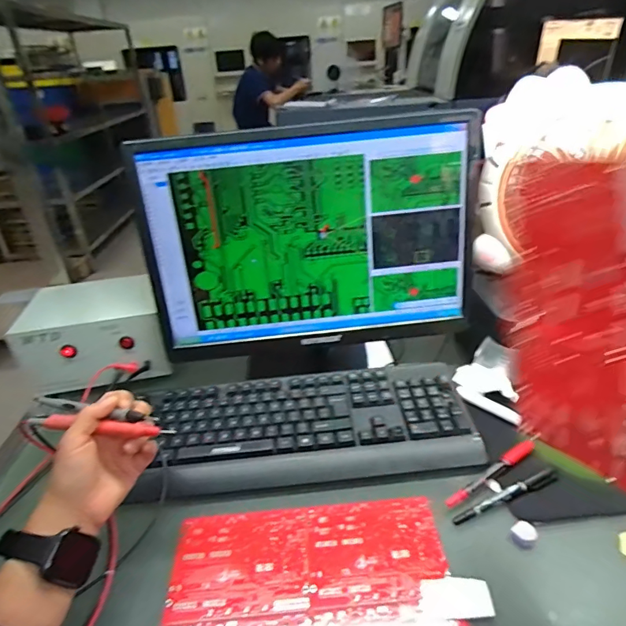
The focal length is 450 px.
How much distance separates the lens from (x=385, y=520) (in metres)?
0.458

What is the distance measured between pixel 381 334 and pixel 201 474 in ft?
0.982

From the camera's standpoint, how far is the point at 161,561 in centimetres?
43.9

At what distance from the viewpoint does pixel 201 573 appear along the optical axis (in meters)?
0.419

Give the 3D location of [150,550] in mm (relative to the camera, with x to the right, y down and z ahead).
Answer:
(-162, 237, 445)

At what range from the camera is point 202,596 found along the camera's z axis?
0.401 meters

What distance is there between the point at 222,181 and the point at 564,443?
1.488ft

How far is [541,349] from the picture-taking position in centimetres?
35.8

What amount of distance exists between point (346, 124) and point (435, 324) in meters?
0.291

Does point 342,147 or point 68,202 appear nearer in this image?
point 342,147

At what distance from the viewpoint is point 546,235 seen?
0.320 meters

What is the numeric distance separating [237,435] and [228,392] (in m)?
0.071

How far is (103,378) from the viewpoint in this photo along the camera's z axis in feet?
2.054

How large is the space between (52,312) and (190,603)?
1.555 feet

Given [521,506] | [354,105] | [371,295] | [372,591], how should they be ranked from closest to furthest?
[372,591]
[521,506]
[371,295]
[354,105]

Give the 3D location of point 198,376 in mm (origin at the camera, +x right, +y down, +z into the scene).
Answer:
(-181, 101, 706)

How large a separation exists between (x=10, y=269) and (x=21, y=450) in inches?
68.26

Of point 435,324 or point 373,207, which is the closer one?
point 373,207

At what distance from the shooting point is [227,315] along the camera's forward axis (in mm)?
596

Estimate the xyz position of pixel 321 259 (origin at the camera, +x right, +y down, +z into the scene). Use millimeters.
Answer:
(12, -71, 583)

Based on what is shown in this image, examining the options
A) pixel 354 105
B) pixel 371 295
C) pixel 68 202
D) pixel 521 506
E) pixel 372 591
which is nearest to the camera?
pixel 372 591

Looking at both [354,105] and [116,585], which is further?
[354,105]

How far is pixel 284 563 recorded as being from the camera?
42.5cm
